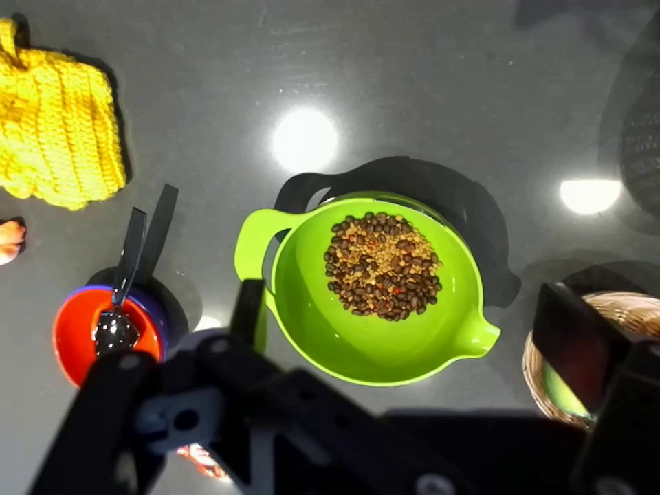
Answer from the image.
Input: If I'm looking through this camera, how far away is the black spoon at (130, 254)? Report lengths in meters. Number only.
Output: 0.565
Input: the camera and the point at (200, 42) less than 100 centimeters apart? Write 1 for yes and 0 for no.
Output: 1
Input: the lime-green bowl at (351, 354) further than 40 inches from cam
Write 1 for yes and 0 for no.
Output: 0
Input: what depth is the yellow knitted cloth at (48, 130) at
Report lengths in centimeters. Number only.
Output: 48.5
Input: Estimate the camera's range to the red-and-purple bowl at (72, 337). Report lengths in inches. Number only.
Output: 23.4
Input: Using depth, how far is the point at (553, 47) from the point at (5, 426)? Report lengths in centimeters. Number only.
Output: 84.8
